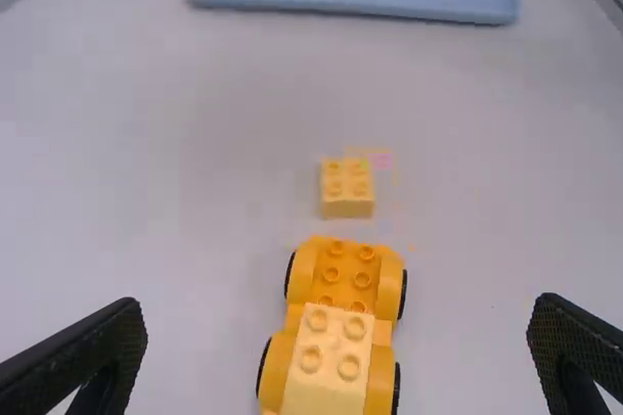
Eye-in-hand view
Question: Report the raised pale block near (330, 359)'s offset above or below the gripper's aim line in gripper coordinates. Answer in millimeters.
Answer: down 67 millimeters

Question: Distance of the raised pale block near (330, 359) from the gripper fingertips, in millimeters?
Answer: 80 millimeters

